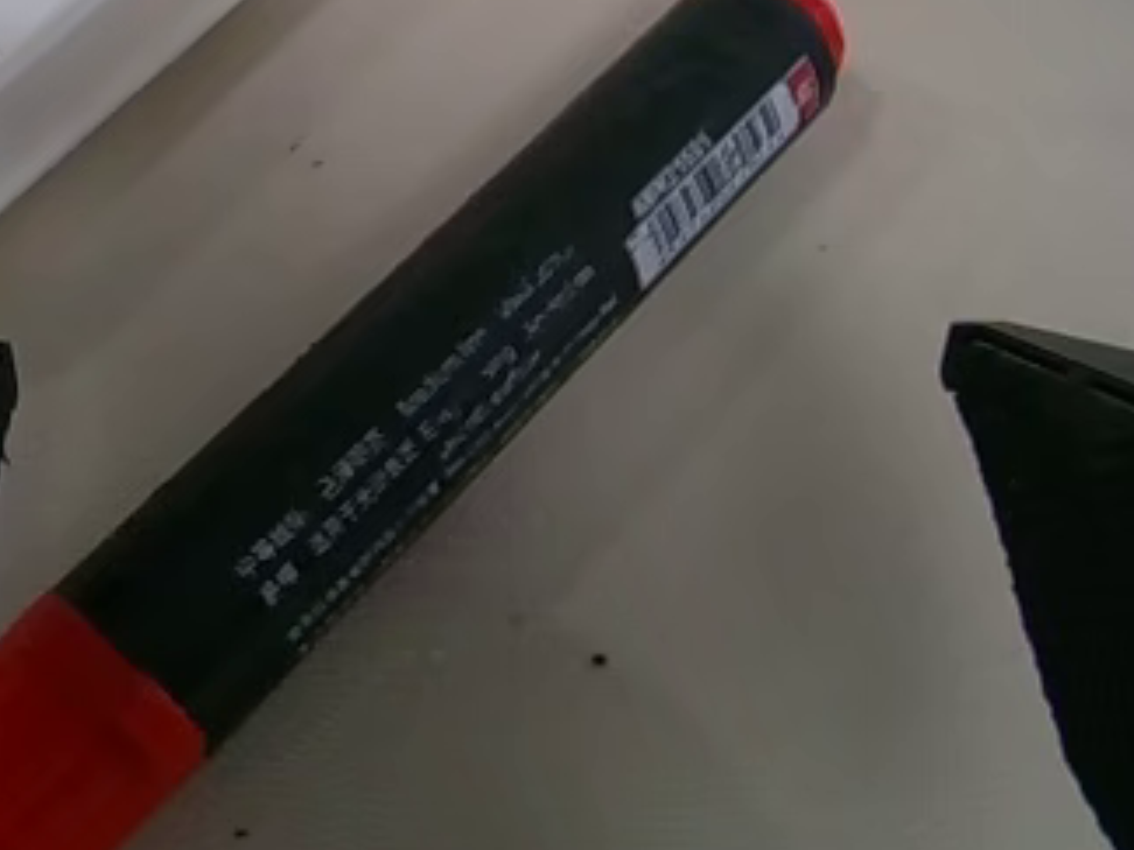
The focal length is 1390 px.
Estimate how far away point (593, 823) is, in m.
0.110
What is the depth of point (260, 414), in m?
0.119
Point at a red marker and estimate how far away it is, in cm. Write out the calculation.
Pixel: (180, 624)
Edge pixels: (234, 425), (382, 569)
Apparent span = √((382 − 234)² + (569 − 425)²) = 206 px
Physical span ≈ 1.7 cm
Distance = focal length × physical span ÷ apparent span = 1390 × 1.7 ÷ 206 = 11.5 cm
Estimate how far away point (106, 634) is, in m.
0.107
